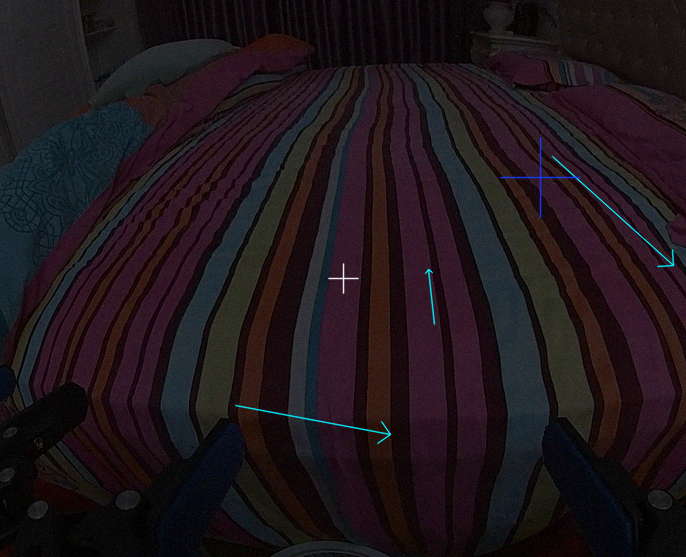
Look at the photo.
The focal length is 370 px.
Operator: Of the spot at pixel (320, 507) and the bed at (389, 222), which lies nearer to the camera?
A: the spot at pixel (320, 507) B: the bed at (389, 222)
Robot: A
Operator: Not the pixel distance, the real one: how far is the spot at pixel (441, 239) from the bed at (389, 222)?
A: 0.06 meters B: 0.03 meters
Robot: A
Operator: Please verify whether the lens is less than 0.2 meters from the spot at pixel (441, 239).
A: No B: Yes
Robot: A
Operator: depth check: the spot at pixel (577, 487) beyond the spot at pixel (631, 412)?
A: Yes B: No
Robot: B
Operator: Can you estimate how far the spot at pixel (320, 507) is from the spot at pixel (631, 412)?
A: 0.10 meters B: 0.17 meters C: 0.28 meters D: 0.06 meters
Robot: C
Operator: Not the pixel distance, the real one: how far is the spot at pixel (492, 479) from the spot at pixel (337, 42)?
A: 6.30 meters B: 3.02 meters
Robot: B
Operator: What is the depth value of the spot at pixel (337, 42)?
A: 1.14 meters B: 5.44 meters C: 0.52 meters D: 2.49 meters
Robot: D
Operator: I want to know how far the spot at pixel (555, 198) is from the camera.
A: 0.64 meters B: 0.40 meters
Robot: B
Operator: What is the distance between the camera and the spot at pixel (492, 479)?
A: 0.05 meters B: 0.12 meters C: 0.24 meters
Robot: C
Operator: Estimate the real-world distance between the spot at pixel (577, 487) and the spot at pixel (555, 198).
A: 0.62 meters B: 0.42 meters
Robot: B
